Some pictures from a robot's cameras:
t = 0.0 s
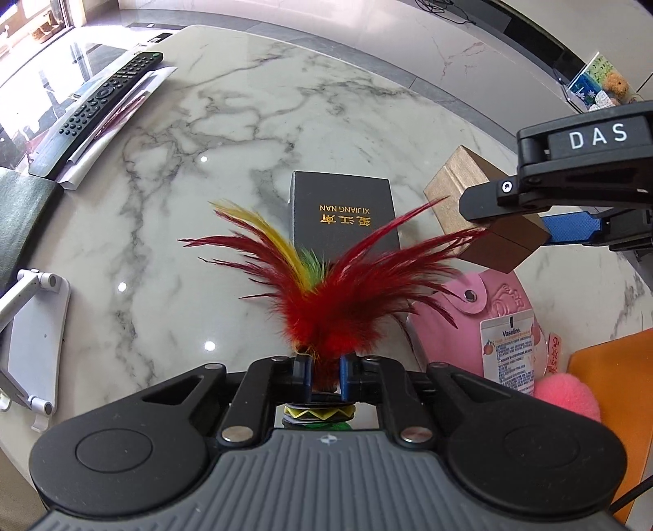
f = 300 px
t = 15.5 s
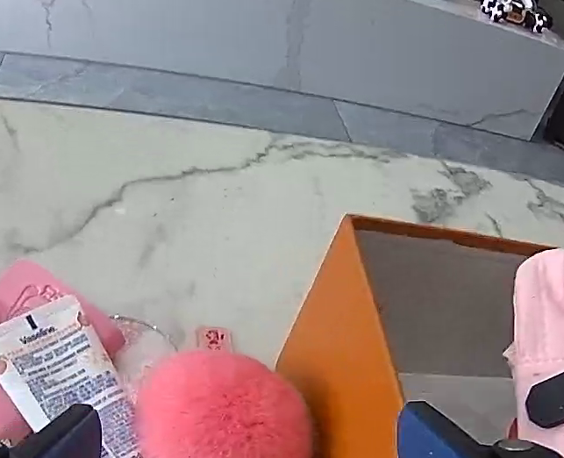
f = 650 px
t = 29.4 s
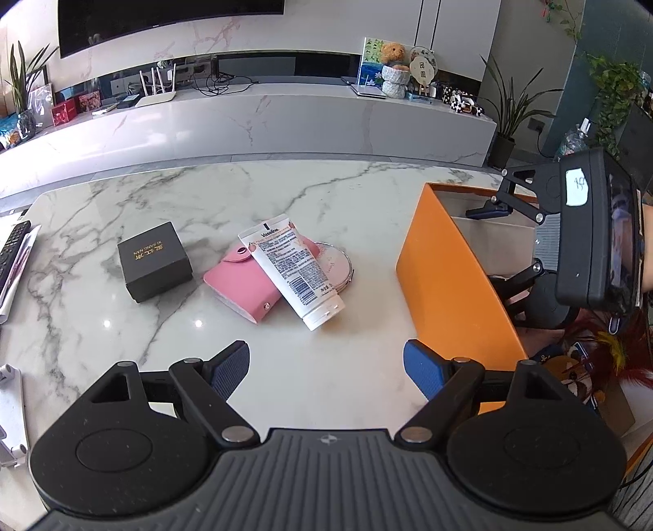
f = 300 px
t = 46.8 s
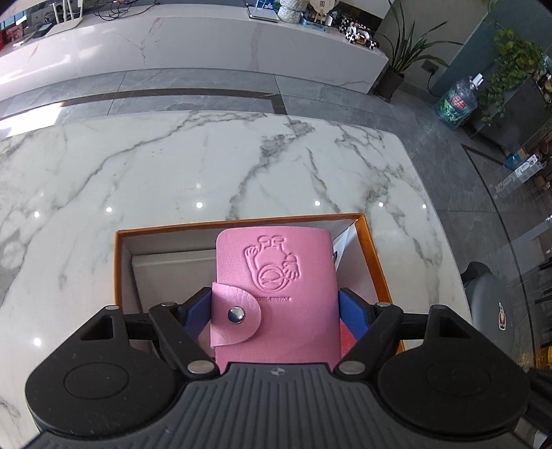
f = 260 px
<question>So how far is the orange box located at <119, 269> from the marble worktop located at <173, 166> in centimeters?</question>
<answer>~20 centimeters</answer>
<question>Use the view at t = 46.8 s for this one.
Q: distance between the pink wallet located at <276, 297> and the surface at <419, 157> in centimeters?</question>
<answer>~137 centimeters</answer>
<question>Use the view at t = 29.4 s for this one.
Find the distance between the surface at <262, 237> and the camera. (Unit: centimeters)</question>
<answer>~27 centimeters</answer>
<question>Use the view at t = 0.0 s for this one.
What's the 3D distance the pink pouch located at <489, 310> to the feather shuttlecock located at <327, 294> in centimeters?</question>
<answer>~13 centimeters</answer>
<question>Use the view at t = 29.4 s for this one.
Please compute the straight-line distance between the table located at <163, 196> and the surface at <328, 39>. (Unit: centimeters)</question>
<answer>~123 centimeters</answer>
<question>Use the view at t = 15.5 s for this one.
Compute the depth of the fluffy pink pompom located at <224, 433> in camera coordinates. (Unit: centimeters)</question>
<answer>~24 centimeters</answer>
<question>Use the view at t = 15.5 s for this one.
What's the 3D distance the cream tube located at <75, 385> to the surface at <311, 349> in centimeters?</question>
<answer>~11 centimeters</answer>
